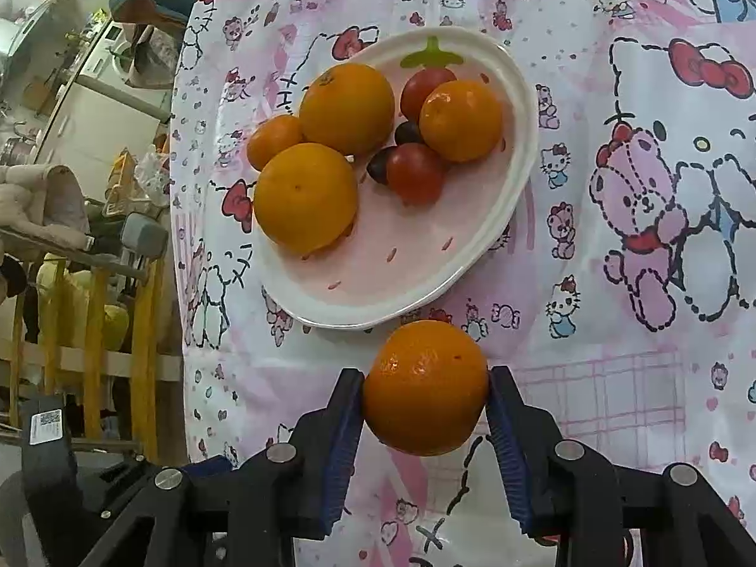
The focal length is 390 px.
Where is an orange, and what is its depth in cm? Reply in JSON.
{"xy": [425, 385], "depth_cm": 10.4}
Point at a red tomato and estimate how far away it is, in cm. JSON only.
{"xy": [421, 85], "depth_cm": 20.5}
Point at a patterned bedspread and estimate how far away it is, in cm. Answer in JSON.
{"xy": [713, 277], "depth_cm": 12.1}
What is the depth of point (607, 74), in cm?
15.6
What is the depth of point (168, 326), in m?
1.346
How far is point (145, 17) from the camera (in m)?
0.321
